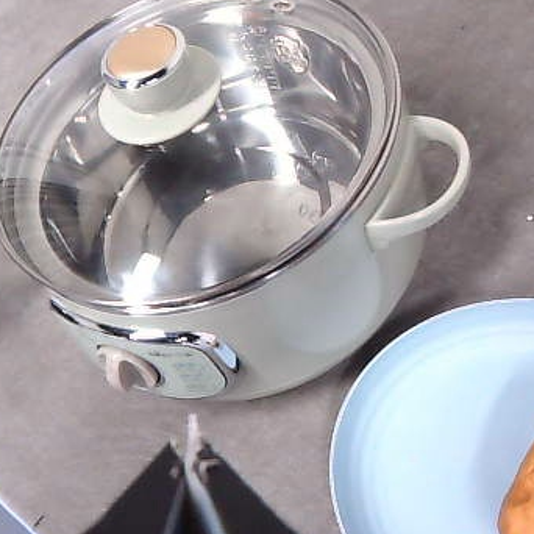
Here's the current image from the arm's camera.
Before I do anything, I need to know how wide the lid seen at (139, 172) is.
24.2 cm
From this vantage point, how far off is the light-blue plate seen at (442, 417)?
40.5 cm
